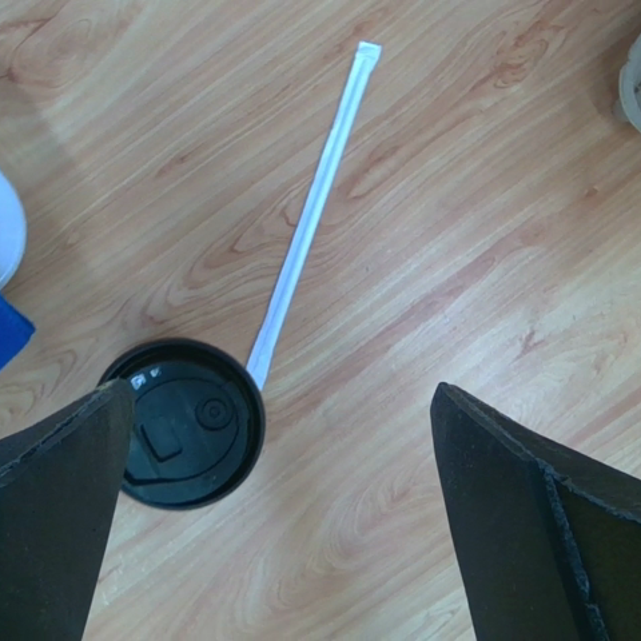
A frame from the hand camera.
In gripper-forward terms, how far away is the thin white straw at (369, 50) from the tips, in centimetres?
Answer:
30.2 centimetres
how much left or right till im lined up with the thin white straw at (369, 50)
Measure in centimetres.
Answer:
right: 5.4 centimetres
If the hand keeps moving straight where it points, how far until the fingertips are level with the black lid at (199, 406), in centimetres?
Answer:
6.9 centimetres
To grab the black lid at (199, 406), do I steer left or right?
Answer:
left
